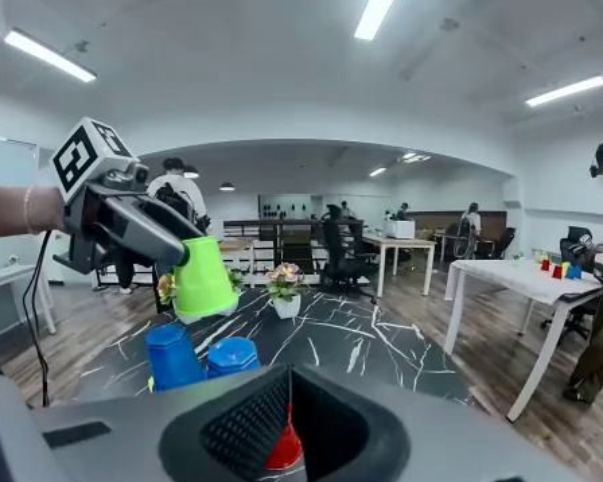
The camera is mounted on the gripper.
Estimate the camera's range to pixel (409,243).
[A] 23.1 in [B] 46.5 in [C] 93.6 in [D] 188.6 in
C
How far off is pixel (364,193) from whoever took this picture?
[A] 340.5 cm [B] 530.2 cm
B
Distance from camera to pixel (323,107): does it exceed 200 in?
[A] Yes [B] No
B
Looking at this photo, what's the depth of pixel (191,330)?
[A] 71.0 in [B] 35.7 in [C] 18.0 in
C
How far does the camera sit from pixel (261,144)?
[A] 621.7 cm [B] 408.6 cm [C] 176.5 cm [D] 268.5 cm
D
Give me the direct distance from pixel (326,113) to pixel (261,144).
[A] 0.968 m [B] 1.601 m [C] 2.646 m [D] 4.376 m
A
